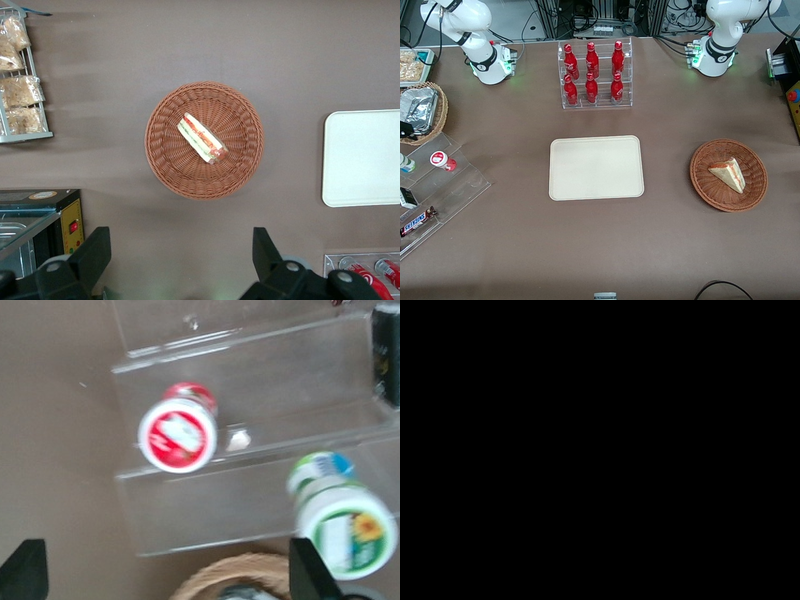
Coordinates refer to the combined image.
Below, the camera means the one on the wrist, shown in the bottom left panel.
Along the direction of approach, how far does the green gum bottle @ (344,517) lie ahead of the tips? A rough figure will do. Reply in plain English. To be level with the green gum bottle @ (344,517), the gripper must still advance 0.09 m.
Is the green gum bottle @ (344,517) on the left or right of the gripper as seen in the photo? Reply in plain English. From the hand's current position, the green gum bottle @ (344,517) is to the right.
